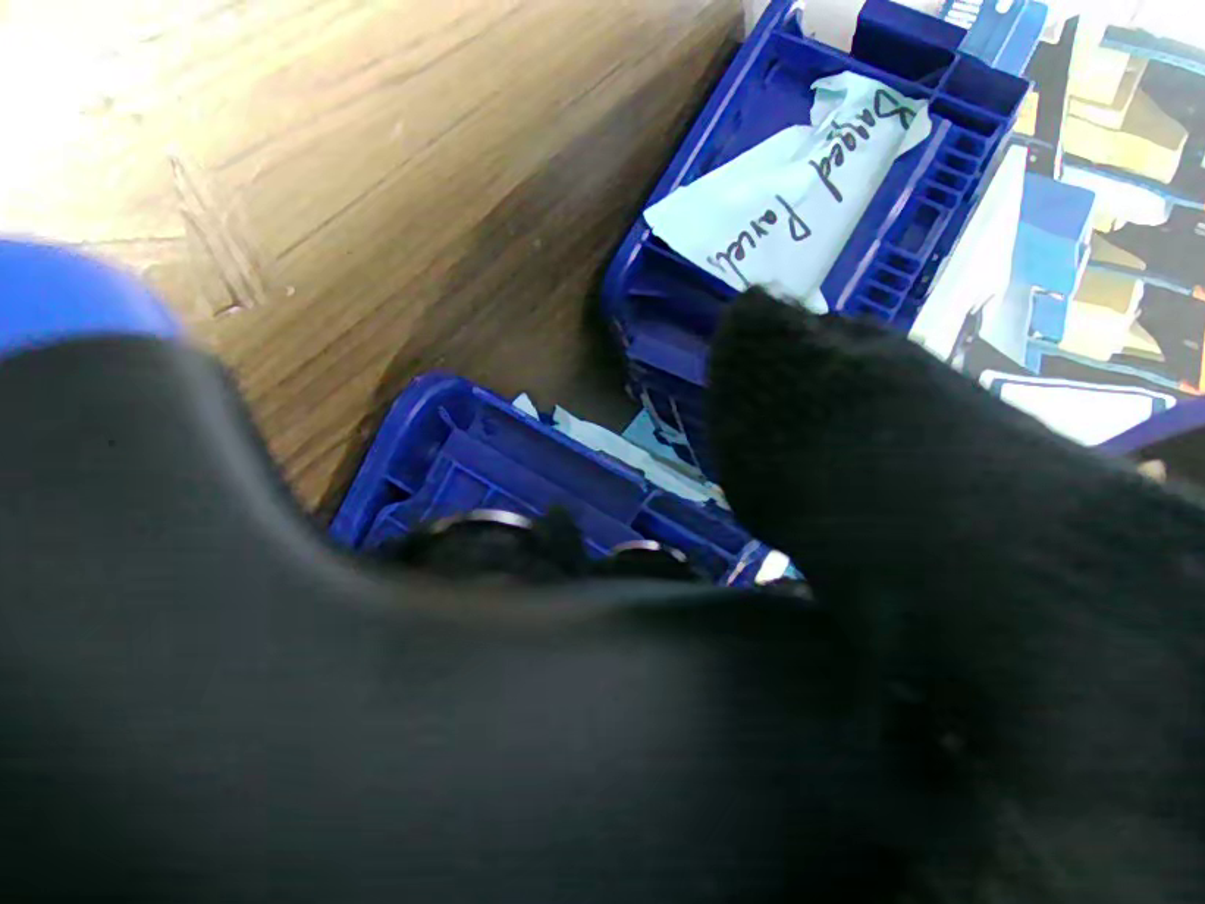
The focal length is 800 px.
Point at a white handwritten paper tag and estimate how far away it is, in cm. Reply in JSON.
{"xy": [761, 222], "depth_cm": 39.2}
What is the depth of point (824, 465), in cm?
6.8
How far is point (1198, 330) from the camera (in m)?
0.70
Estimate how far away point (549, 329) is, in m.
0.40
